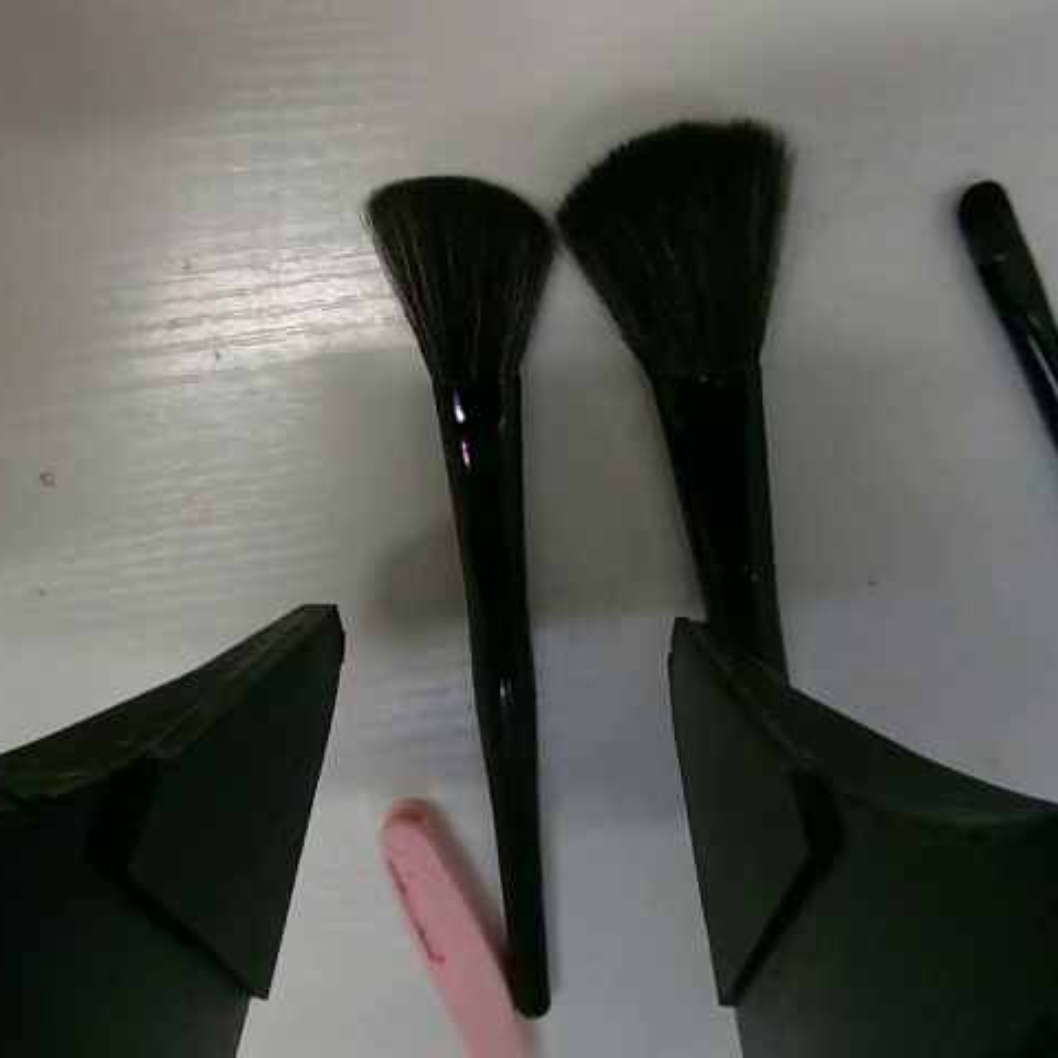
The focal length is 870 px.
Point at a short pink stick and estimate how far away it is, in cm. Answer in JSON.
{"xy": [441, 929], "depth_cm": 18.6}
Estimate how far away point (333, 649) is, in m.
0.152
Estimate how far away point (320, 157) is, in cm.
14.1
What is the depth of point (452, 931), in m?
0.187
